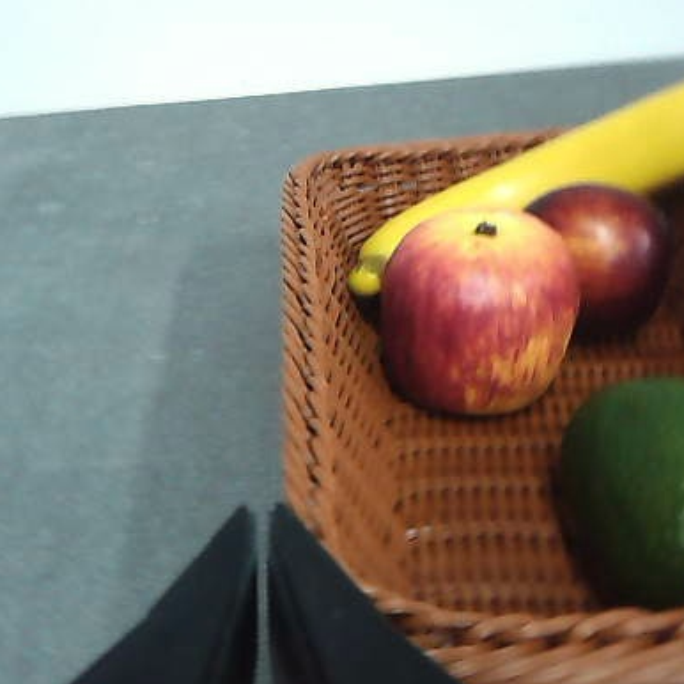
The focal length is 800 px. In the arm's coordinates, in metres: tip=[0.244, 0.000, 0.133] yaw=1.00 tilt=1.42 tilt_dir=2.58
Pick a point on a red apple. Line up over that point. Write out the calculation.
Red apple: at (481, 295)
Spot straight below the gripper: below the picture
Offset right in the picture ≈ 0.069 m
Offset up in the picture ≈ 0.148 m
Picture right, in the arm's axes = (cos(yaw), sin(yaw)) = (cos(1.00), sin(1.00)) = (0.540, 0.841)
Picture up, in the arm's axes = (-sin(yaw), cos(yaw)) = (-0.841, 0.540)
Move = offset right * picture right + offset up * picture up = 0.069 * (0.540, 0.841) + 0.148 * (-0.841, 0.540) = (-0.087, 0.138) m
New position = tip + move = (0.244, 0.000) + (-0.087, 0.138) = (0.157, 0.138) m
Distance to move = sqrt((-0.087)^2 + 0.138^2) = 0.163 m
Already lined up (within 0.02 m)? 0.163 >= 0.02, so no
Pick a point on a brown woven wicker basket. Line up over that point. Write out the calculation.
Brown woven wicker basket: at (433, 507)
Spot straight below the gripper: below the picture
Offset right in the picture ≈ 0.049 m
Offset up in the picture ≈ 0.115 m
Picture right, in the arm's axes = (cos(yaw), sin(yaw)) = (cos(1.00), sin(1.00)) = (0.540, 0.841)
Picture up, in the arm's axes = (-sin(yaw), cos(yaw)) = (-0.841, 0.540)
Move = offset right * picture right + offset up * picture up = 0.049 * (0.540, 0.841) + 0.115 * (-0.841, 0.540) = (-0.070, 0.103) m
New position = tip + move = (0.244, 0.000) + (-0.070, 0.103) = (0.174, 0.103) m
Distance to move = sqrt((-0.070)^2 + 0.103^2) = 0.125 m
Already lined up (within 0.02 m)? 0.125 >= 0.02, so no
